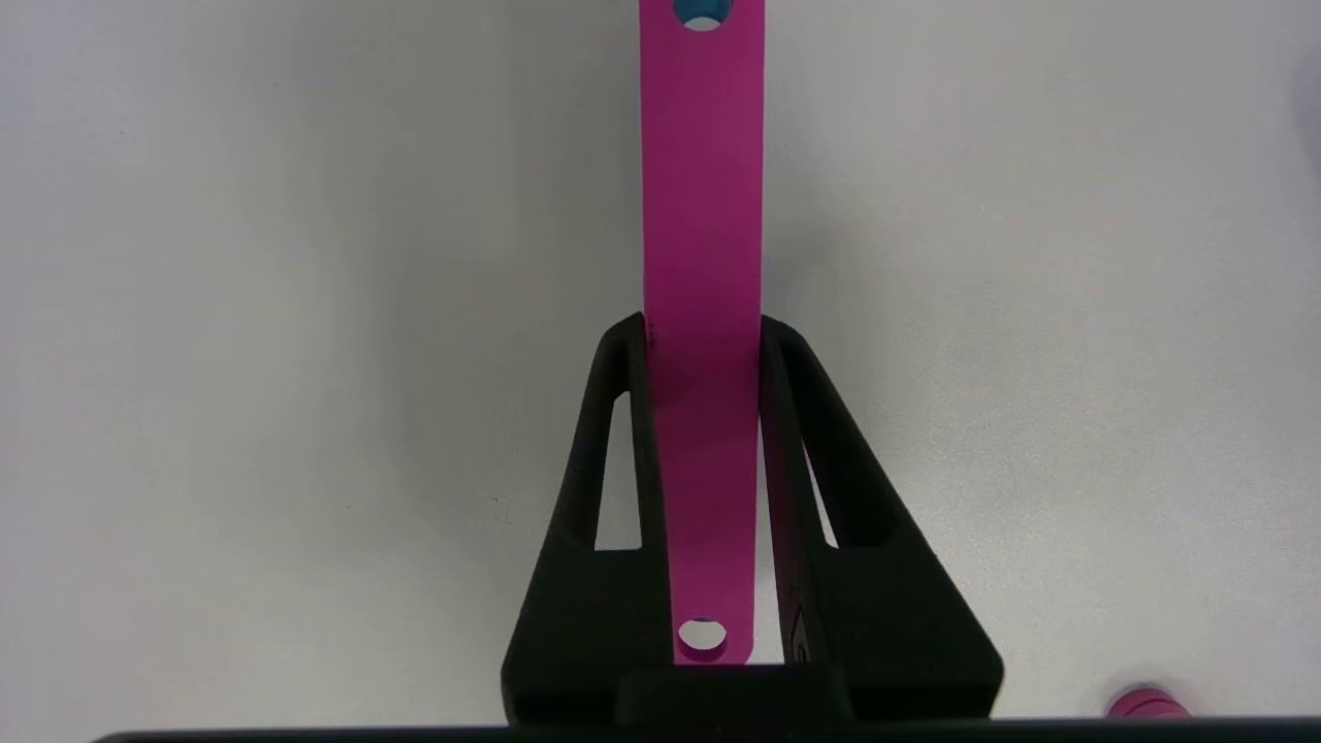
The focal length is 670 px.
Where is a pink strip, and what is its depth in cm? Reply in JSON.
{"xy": [704, 73], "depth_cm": 10.6}
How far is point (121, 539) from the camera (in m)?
0.148
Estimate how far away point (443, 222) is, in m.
0.136
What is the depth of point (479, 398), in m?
0.142
